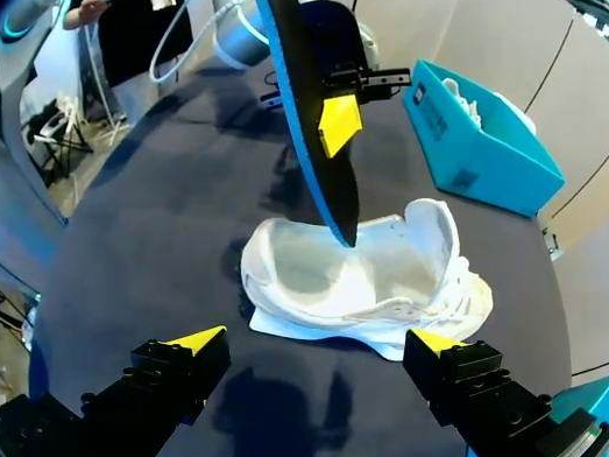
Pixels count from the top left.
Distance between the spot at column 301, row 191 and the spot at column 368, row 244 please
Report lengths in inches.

6.4 inches

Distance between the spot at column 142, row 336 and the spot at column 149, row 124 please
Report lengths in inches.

17.4 inches

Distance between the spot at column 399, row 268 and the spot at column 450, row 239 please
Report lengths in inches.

3.2 inches

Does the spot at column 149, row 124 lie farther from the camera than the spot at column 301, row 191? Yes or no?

yes

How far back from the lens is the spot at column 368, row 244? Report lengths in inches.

8.5 inches

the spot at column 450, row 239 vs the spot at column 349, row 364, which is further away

the spot at column 349, row 364

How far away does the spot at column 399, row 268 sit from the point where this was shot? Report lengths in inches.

8.2 inches

